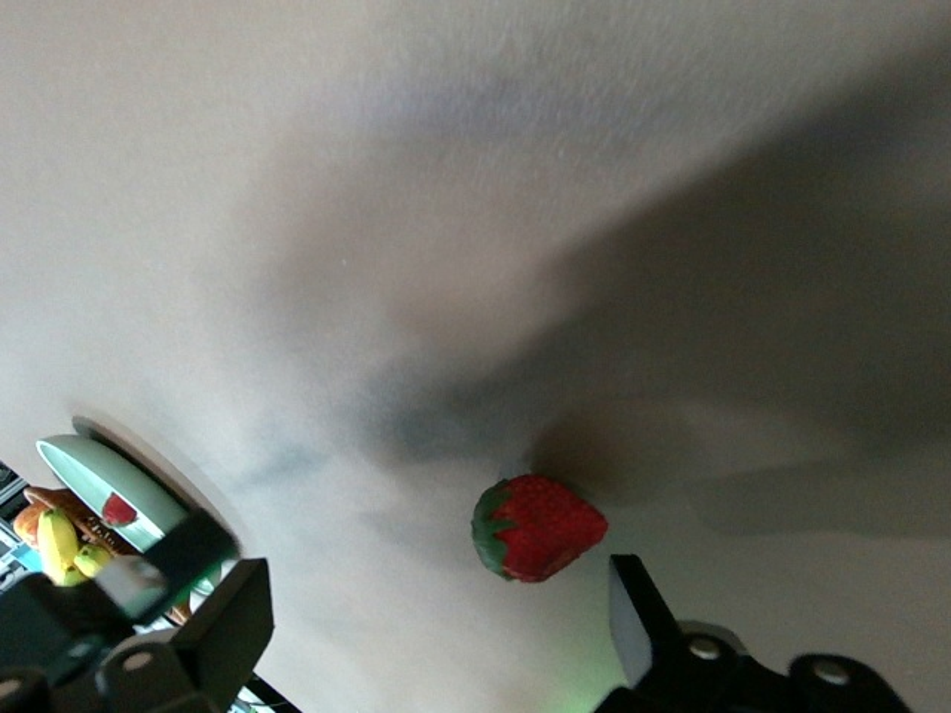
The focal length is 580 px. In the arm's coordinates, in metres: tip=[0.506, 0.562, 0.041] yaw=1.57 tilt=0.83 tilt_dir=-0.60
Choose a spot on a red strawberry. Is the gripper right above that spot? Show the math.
Red strawberry: at (532, 526)
Where the gripper would land: (476, 515)
Error right in the image ≈ 0.018 m
Error up in the image ≈ 0.007 m
Image right, in the arm's axes = (cos(yaw), sin(yaw)) = (cos(1.57), sin(1.57)) = (0.001, 1.000)
Image up, in the arm's axes = (-sin(yaw), cos(yaw)) = (-1.000, 0.001)
Move = error right · image right + error up · image up = 0.018 · (0.001, 1.000) + 0.007 · (-1.000, 0.001) = (-0.007, 0.018) m
Target = tip + move = (0.506, 0.562) + (-0.007, 0.018) = (0.499, 0.580) m
Length of the move = √((-0.007)² + 0.018²) = 0.019 m
Lined up (within 0.02 m)? 0.019 < 0.02, so yes
